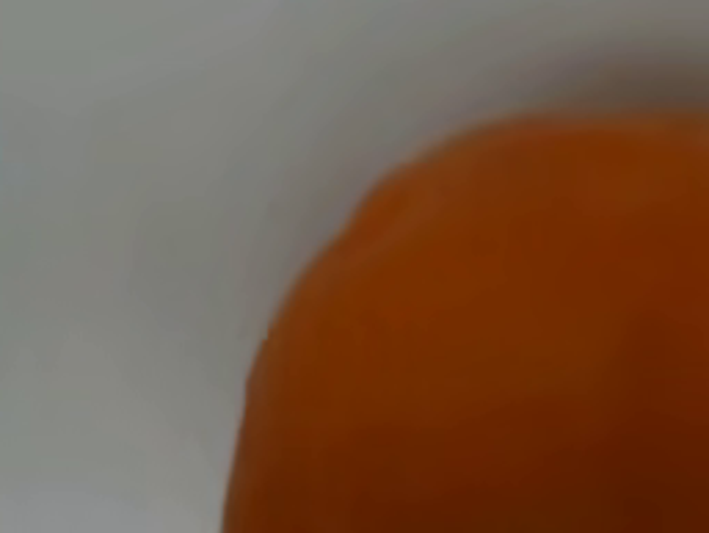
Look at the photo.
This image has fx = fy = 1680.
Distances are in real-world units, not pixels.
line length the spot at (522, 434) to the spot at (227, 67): 6.8 centimeters
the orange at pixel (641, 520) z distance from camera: 13.0 centimeters
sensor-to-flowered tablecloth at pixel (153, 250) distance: flowered tablecloth not found
